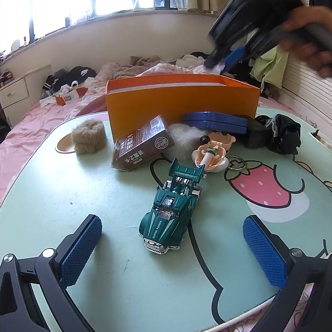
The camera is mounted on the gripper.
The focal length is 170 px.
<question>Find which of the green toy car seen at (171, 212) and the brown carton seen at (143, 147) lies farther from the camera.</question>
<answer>The brown carton.</answer>
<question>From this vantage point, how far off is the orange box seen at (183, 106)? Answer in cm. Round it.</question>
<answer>21 centimeters.</answer>
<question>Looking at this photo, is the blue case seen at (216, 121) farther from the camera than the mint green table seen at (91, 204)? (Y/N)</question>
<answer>Y.</answer>
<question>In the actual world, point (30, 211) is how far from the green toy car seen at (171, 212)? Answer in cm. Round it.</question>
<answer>14 centimeters.</answer>
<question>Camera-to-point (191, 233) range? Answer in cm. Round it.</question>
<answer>11 centimeters.</answer>
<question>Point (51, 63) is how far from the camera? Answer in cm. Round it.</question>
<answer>105 centimeters.</answer>
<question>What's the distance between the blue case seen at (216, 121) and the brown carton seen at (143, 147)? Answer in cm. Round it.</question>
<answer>8 centimeters.</answer>
